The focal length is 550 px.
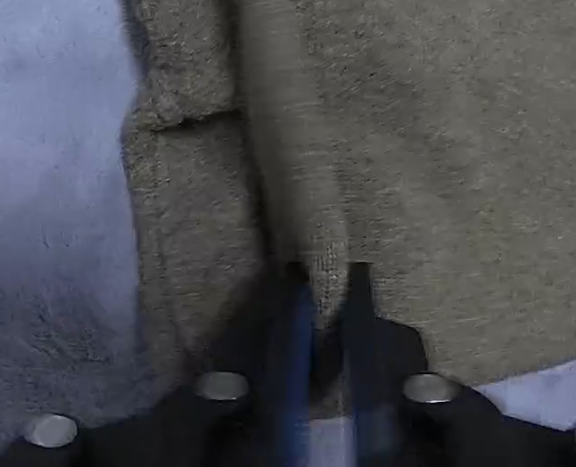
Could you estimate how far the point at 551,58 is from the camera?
0.19 m

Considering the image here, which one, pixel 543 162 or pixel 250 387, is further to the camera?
pixel 543 162

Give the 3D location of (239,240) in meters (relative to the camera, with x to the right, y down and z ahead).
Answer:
(-0.013, 0.002, 0.148)

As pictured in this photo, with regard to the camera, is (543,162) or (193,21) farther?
(543,162)

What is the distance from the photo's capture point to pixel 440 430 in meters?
0.07

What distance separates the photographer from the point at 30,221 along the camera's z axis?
12.8cm

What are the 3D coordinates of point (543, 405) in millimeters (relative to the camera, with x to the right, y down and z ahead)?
(105, 77, 209)

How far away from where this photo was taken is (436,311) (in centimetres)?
16.9

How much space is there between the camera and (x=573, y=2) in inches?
7.56

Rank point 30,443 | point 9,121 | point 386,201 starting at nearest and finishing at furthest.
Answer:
point 30,443
point 9,121
point 386,201

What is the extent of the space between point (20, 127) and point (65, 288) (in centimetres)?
4.2

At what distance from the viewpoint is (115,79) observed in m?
0.14

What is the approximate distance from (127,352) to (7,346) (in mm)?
32

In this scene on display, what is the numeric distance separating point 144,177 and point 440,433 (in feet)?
0.32

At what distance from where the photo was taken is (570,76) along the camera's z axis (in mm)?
189

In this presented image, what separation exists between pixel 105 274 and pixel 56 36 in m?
0.06

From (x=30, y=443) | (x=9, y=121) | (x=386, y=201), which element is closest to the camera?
(x=30, y=443)

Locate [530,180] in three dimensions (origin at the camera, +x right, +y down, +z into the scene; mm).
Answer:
(86, -17, 183)

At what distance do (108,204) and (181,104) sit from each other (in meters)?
0.03

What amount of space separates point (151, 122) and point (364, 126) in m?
0.06

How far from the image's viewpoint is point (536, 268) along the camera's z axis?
0.19 m

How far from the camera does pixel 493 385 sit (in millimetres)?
195

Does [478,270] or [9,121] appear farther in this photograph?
[478,270]
